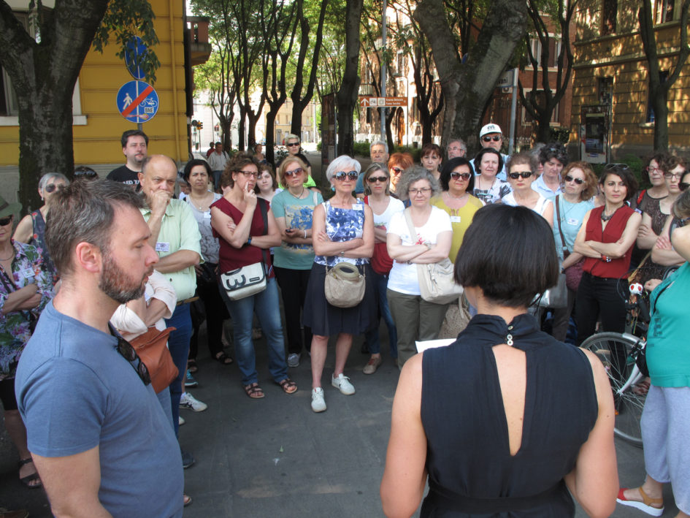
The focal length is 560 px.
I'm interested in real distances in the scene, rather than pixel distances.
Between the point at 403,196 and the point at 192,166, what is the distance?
217 cm

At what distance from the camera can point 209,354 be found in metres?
5.71

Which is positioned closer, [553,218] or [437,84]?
[553,218]

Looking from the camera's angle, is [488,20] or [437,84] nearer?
[488,20]

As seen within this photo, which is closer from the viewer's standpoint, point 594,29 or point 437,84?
point 594,29

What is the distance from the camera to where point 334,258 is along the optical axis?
15.1ft

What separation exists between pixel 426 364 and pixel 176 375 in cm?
166

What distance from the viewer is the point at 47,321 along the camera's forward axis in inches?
61.6

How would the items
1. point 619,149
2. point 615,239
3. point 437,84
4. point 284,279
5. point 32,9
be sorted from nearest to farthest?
point 615,239 → point 284,279 → point 32,9 → point 619,149 → point 437,84

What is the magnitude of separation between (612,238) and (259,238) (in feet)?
9.41

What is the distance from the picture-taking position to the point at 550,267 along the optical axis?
5.17 ft

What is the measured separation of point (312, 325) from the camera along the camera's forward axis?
469 centimetres

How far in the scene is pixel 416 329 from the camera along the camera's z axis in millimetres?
4539

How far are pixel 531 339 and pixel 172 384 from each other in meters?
2.63

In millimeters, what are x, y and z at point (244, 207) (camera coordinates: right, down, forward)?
(-855, -440, 4711)

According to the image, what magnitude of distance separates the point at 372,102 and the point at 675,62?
549 inches

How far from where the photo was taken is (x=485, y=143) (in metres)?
7.08

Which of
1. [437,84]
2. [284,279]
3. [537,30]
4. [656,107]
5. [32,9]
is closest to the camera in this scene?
[284,279]

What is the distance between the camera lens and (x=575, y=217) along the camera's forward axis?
5.09m

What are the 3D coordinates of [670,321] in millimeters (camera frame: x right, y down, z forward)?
(1638, 312, 2793)

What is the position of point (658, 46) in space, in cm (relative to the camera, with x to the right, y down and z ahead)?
(1211, -819, 2141)

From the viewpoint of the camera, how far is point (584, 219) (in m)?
4.71

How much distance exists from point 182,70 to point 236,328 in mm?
9222
